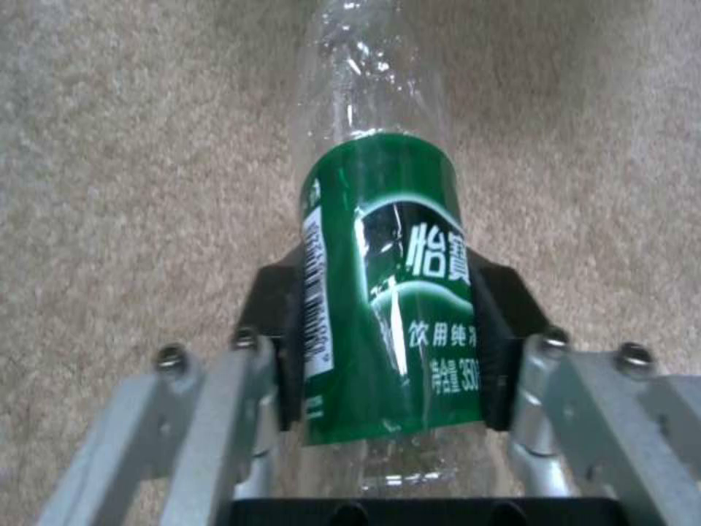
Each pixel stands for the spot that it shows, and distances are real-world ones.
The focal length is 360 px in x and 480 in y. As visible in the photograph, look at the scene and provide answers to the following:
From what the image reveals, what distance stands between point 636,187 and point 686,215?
2.9 centimetres

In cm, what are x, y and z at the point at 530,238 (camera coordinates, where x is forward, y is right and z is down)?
(16.8, 8.7, -1.0)

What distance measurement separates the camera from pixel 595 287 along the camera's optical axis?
16.6 cm

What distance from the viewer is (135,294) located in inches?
5.36

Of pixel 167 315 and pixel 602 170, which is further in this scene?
pixel 602 170

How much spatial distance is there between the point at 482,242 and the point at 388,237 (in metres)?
0.09

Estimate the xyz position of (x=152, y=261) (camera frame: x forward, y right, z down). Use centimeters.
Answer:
(14.0, -7.8, -0.1)

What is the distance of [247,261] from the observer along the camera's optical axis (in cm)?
14.5

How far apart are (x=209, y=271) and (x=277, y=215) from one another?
3.2 cm

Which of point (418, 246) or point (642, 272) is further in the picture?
point (642, 272)

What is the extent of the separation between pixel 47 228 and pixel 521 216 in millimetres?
206

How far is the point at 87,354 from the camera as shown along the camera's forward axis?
0.422 ft

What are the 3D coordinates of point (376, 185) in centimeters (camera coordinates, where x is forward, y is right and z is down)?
(9.9, 0.8, -1.7)

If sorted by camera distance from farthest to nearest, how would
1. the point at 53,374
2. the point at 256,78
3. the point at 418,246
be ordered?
1. the point at 256,78
2. the point at 53,374
3. the point at 418,246

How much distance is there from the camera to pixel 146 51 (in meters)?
0.17

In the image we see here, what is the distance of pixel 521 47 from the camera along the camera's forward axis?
199mm

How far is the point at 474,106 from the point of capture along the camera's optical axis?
0.603 feet

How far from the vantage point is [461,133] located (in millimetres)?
178

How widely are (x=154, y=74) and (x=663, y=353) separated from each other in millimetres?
256

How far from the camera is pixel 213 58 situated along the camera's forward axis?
168mm

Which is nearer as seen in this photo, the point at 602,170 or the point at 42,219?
the point at 42,219

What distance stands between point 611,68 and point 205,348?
0.25 m

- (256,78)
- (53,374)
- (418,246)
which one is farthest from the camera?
(256,78)
